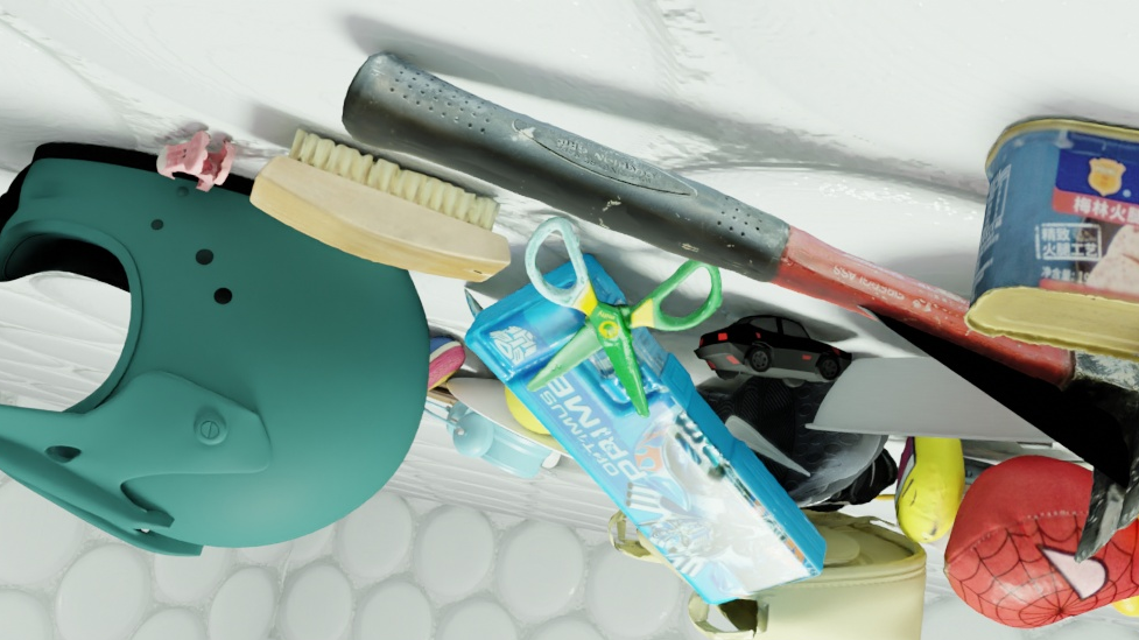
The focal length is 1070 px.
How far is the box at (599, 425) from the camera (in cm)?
65.7
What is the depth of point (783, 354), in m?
0.59
